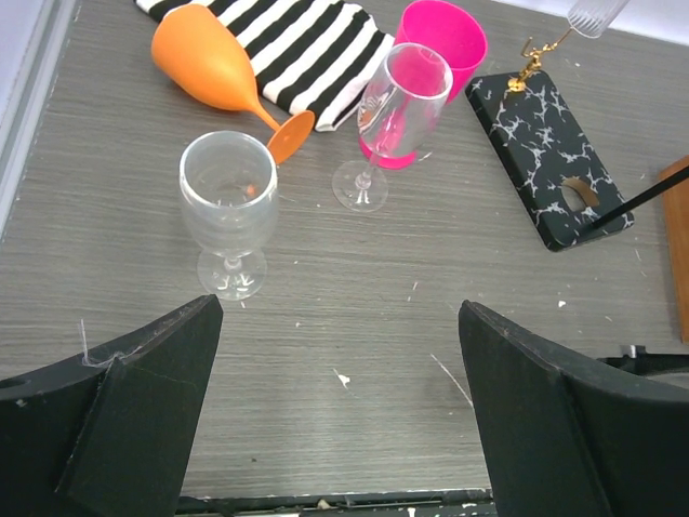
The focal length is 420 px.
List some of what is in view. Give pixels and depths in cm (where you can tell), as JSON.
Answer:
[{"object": "pink cup", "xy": [437, 48]}, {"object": "slim clear glass", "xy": [394, 118]}, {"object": "orange glass", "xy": [210, 66]}, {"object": "striped cloth", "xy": [286, 48], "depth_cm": 53.5}]

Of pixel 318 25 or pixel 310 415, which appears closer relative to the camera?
pixel 310 415

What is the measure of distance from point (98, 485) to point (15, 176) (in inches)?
17.67

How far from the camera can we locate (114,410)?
3.19 inches

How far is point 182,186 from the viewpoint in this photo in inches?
10.01

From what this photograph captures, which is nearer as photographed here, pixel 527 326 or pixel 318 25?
pixel 527 326

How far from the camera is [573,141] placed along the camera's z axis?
0.575 meters

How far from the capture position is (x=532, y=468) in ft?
0.302

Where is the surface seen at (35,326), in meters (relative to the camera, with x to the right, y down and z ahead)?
(-0.269, 0.059, 0.364)

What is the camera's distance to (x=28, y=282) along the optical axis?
0.376 metres

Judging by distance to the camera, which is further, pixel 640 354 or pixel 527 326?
pixel 527 326

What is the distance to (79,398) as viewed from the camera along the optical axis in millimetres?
70

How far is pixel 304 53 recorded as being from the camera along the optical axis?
21.22 inches

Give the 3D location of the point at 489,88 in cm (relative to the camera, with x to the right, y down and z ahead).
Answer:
(19.9, -23.3, 57.7)

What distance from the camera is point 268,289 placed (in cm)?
42.3

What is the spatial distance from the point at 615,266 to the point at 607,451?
559 millimetres

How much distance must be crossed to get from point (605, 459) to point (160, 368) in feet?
0.305

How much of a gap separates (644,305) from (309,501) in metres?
0.460
